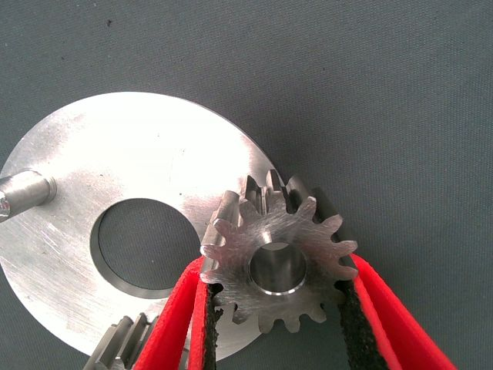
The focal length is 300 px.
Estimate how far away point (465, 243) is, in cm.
13.9
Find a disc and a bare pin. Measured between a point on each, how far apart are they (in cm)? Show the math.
Disc: pixel (115, 154), depth ≈ 12.1 cm
Bare pin: pixel (23, 192), depth ≈ 11.0 cm
Offset across the image ≈ 3.4 cm
Depth offset = 12.1 − 11.0 = 1.1 cm
Straight-line distance = √(offset across the image² + depth offset²) = √(3.4² + 1.1²) = 3.6 cm
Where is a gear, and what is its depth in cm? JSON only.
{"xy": [254, 238], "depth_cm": 7.3}
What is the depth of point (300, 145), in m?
0.126
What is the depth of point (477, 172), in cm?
13.0
